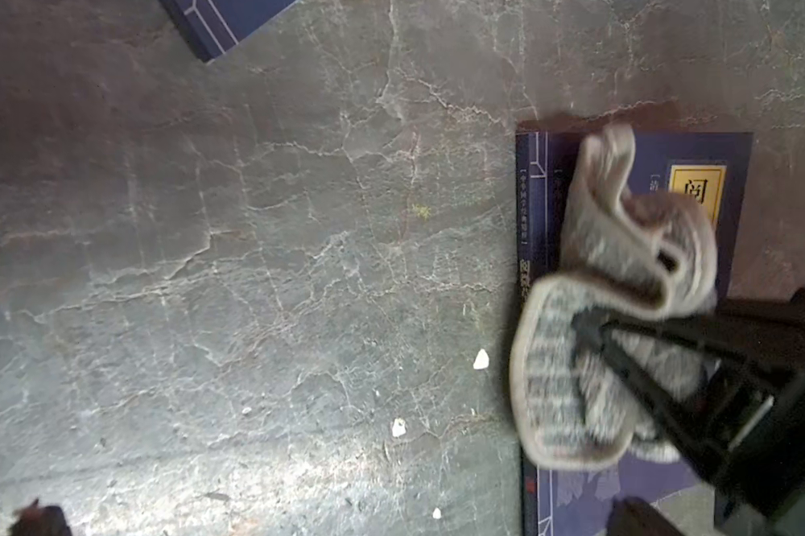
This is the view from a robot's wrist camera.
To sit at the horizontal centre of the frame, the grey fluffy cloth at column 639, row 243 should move left.
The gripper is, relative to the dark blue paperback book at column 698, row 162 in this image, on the left.
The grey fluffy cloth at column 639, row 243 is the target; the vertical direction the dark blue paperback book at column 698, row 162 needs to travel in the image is down.
